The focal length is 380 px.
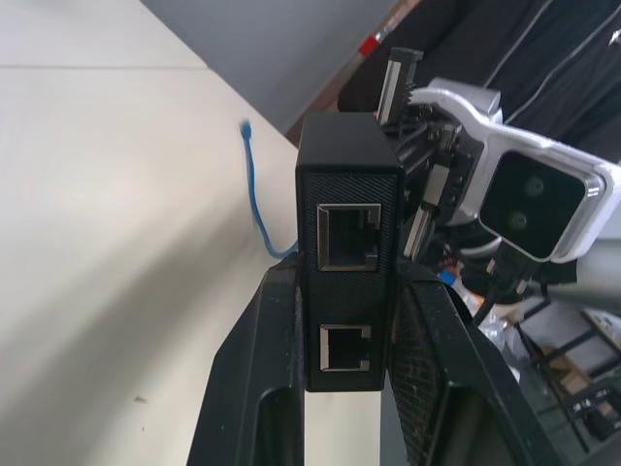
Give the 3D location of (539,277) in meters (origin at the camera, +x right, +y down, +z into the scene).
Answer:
(0.176, 0.033, 0.293)

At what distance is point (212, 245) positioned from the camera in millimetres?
300

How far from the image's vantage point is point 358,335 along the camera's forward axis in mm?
86

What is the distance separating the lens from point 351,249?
81 mm

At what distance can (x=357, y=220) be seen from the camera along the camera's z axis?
0.260 ft

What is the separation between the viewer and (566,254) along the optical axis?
0.148m

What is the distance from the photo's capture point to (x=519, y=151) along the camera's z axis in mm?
156

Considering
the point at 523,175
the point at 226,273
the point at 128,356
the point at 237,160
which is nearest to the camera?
the point at 523,175

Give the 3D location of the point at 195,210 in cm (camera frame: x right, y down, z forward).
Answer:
(-9.5, -2.0, 31.6)

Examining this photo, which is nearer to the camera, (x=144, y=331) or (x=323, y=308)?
(x=323, y=308)

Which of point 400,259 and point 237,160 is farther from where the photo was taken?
point 237,160

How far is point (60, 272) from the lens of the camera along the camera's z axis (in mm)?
198

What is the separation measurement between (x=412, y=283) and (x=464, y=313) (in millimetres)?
12

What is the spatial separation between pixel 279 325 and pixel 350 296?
22 millimetres

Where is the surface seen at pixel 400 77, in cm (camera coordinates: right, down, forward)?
(3.7, -6.6, 15.9)

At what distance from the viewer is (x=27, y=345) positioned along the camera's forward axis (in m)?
0.165

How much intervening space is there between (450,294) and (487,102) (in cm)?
13.6

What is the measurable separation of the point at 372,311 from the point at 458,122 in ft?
0.384

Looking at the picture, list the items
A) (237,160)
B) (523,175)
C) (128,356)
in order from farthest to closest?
(237,160), (128,356), (523,175)

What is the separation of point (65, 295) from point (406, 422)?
184 mm

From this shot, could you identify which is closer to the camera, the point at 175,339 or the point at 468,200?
the point at 468,200

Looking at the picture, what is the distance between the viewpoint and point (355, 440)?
25.8cm
